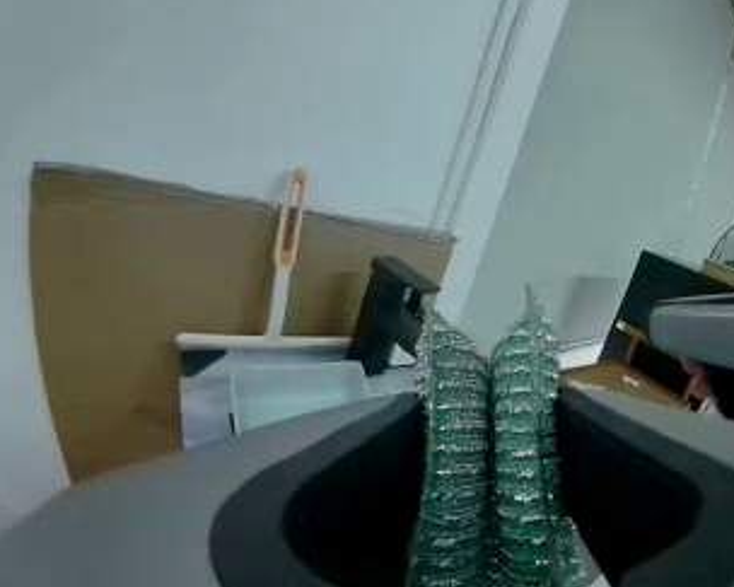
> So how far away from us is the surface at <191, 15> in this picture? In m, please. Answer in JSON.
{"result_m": 0.351}
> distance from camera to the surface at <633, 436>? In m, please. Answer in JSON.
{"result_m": 0.068}
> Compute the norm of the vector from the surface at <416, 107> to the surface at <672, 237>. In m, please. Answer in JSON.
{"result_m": 1.931}
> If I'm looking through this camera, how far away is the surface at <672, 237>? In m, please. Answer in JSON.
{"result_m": 1.560}
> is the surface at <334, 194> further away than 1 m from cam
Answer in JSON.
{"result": false}
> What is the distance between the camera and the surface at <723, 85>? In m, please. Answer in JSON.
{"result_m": 1.170}
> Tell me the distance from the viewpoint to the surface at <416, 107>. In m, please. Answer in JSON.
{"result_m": 0.512}
